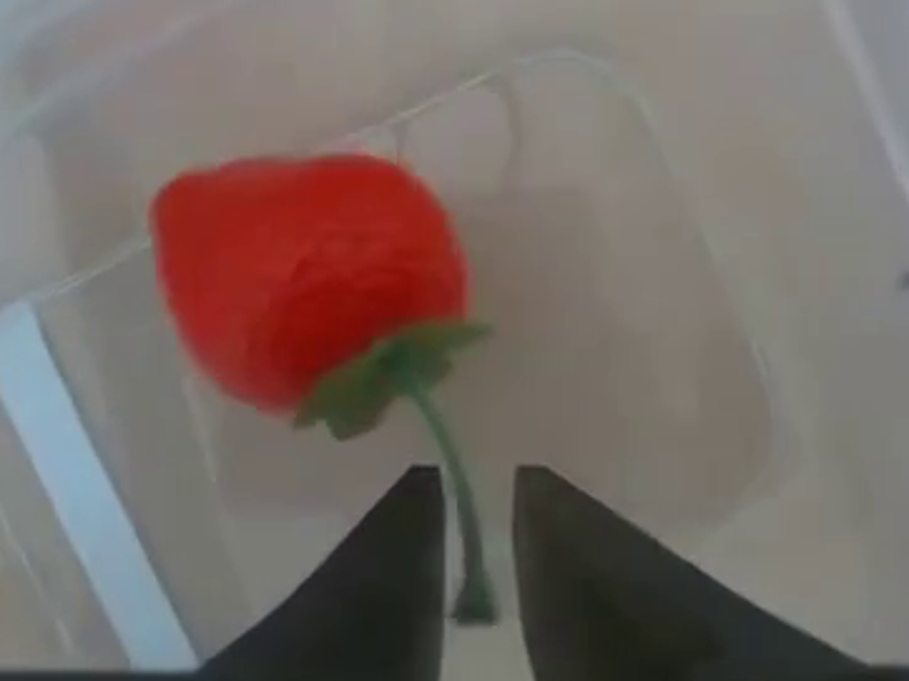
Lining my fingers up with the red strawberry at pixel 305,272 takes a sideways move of 2.4 centimeters to the left.
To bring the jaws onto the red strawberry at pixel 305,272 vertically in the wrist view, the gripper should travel 2.9 centimeters up.
